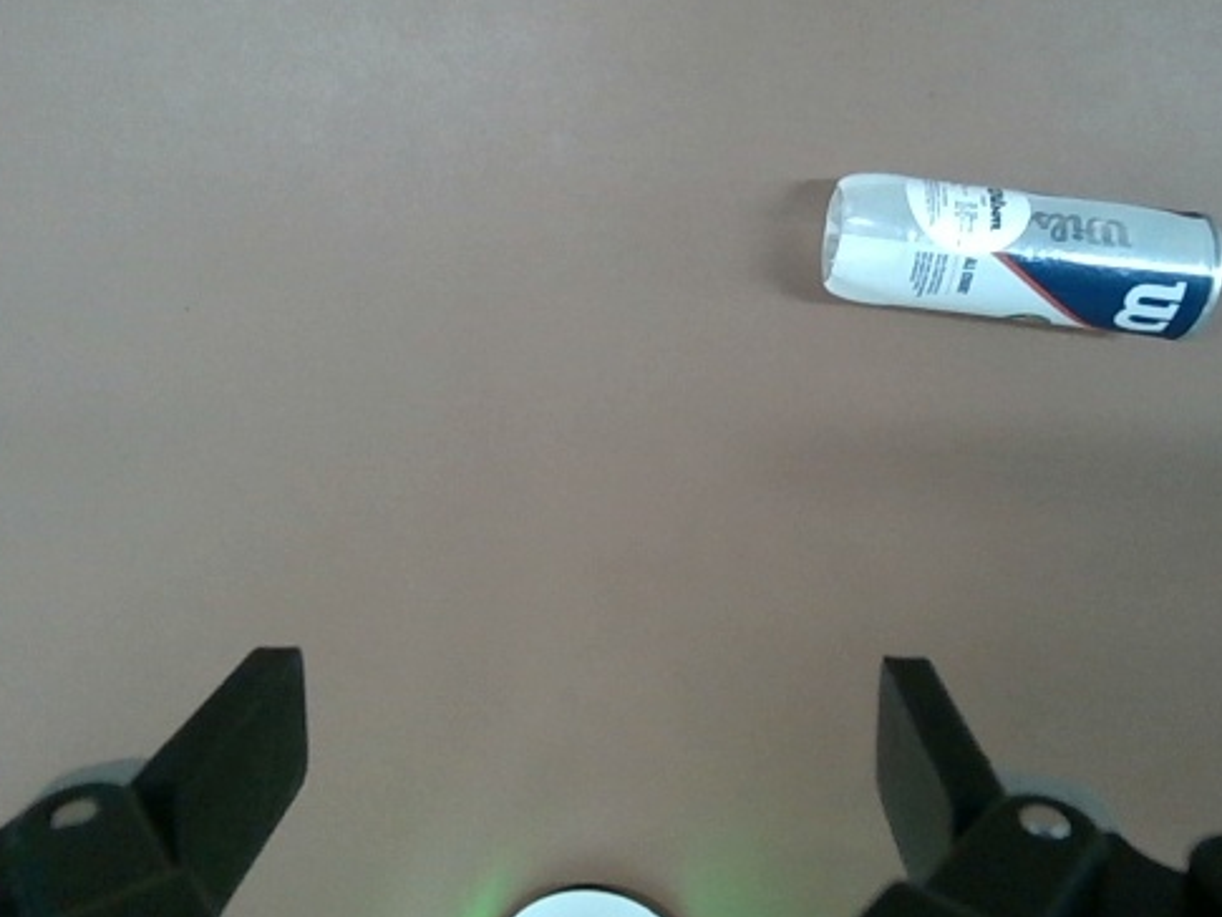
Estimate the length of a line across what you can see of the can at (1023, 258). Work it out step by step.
Physical size ≈ 6.9 cm
Edge pixels: (1016, 318), (1031, 196)
Size in pixels = √((1031 - 1016)² + (318 - 196)²) = 123 px
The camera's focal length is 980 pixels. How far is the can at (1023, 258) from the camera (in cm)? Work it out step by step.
Depth = focal length · physical size / size in pixels = 980 · 6.9 / 123 = 55.0 cm
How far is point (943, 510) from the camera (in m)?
0.64
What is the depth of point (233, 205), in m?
0.62
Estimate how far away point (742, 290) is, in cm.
61.8
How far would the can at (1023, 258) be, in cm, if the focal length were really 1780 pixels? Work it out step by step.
Depth = focal length · physical size / size in pixels = 1780 · 6.9 / 123 = 99.9 cm
